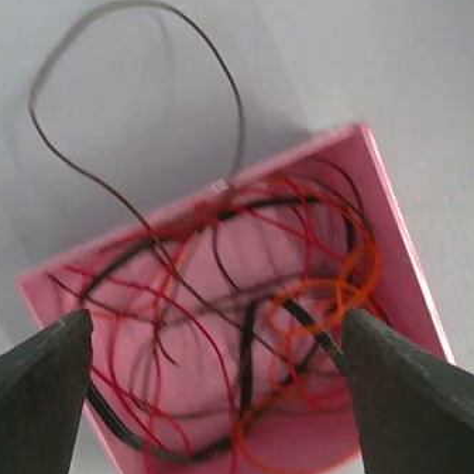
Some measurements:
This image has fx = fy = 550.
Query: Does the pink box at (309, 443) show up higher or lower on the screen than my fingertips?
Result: The pink box at (309, 443) is lower in the image.
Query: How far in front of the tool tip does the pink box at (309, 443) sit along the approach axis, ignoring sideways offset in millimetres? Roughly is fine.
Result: It's 23mm.
